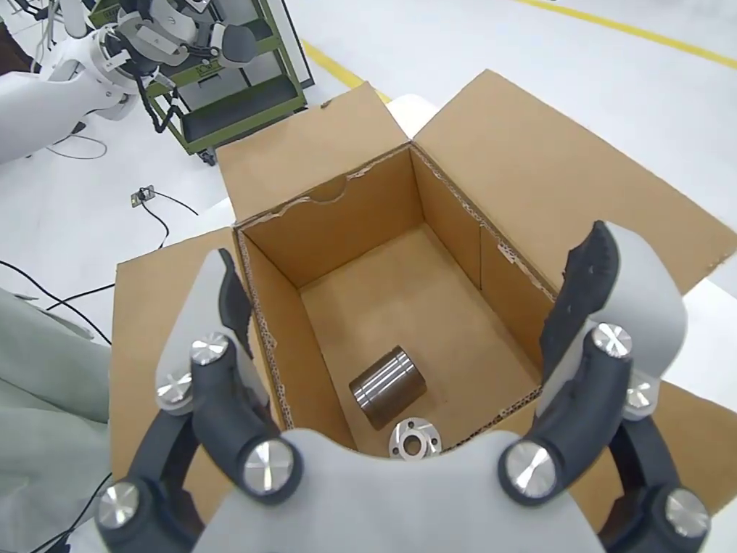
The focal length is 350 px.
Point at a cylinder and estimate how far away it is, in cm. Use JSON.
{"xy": [388, 386], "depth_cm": 36.0}
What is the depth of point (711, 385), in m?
0.348
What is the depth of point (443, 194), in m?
0.395
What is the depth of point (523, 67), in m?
1.840
